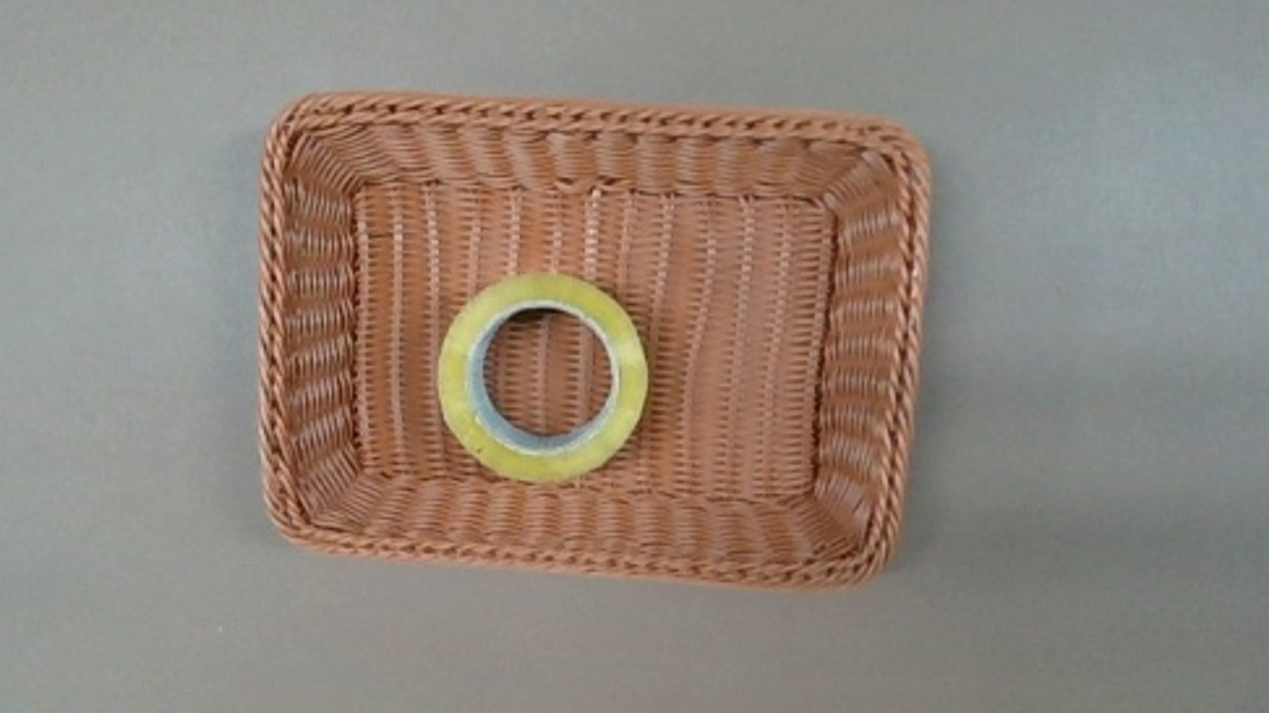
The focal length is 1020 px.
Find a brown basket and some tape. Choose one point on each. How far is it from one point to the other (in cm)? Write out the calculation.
Brown basket: at (753, 238), depth ≈ 57.0 cm
Tape: at (520, 455), depth ≈ 54.4 cm
Gap in the image plane ≈ 17.8 cm
Depth gap = 57.0 − 54.4 = 2.6 cm
Distance = √(gap in the image plane² + depth gap²) = √(17.8² + 2.6²) = 18.0 cm
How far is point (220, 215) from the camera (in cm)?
59.3
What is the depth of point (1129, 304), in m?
0.563
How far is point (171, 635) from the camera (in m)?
0.637
